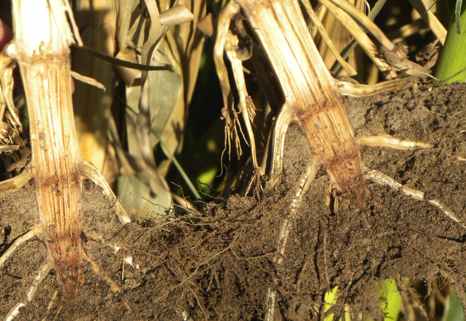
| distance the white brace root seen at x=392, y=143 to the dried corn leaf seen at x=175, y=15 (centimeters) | 12 |
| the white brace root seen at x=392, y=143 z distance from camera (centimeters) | 18 |
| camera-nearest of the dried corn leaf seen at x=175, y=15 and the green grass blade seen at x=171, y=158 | dried corn leaf |
